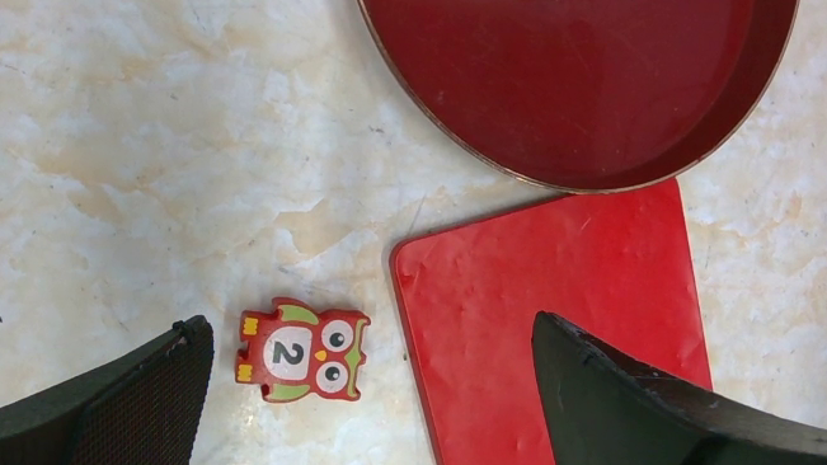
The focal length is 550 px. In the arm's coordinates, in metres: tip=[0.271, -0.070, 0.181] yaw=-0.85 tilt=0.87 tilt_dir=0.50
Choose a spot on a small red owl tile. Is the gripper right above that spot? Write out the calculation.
Small red owl tile: pixel (301, 358)
Going straight down, the gripper lands at: (298, 284)
Error right in the picture: about 0.000 m
Error up in the picture: about -0.039 m
Picture right, in the arm's axes = (cos(yaw), sin(yaw)) = (cos(-0.85), sin(-0.85)) = (0.660, -0.751)
Picture up, in the arm's axes = (-sin(yaw), cos(yaw)) = (0.751, 0.660)
Move = error right * picture right + error up * picture up = 0.000 * (0.660, -0.751) + (-0.039) * (0.751, 0.660) = (-0.029, -0.026) m
New position = tip + move = (0.271, -0.070) + (-0.029, -0.026) = (0.242, -0.096) m
Distance to move = sqrt((-0.029)^2 + (-0.026)^2) = 0.039 m
Lined up (within 0.02 m)? 0.039 >= 0.02, so no
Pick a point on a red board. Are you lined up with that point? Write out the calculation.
Red board: pixel (578, 257)
Going straight down, the gripper lands at: (298, 284)
Error right in the picture: about 0.175 m
Error up in the picture: about 0.015 m
Picture right, in the arm's axes = (cos(yaw), sin(yaw)) = (cos(-0.85), sin(-0.85)) = (0.660, -0.751)
Picture up, in the arm's axes = (-sin(yaw), cos(yaw)) = (0.751, 0.660)
Move = error right * picture right + error up * picture up = 0.175 * (0.660, -0.751) + 0.015 * (0.751, 0.660) = (0.127, -0.122) m
New position = tip + move = (0.271, -0.070) + (0.127, -0.122) = (0.398, -0.192) m
Distance to move = sqrt(0.127^2 + (-0.122)^2) = 0.176 m
Lined up (within 0.02 m)? 0.176 >= 0.02, so no
